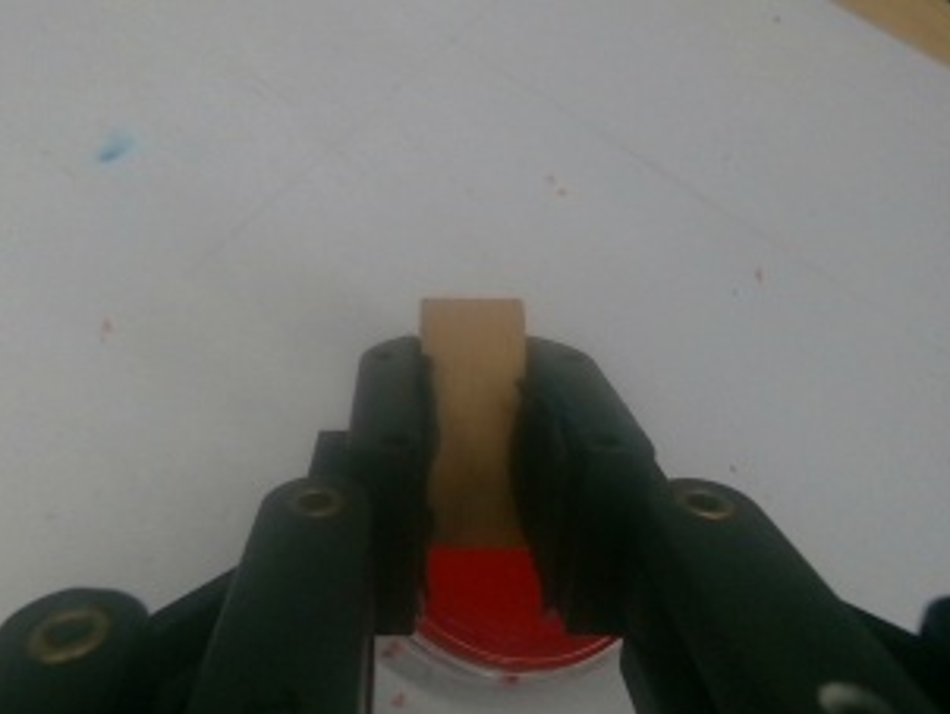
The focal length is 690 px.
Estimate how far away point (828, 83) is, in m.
0.28
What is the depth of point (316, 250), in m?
0.20
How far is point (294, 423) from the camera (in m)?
0.18
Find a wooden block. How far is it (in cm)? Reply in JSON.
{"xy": [473, 328], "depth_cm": 10.3}
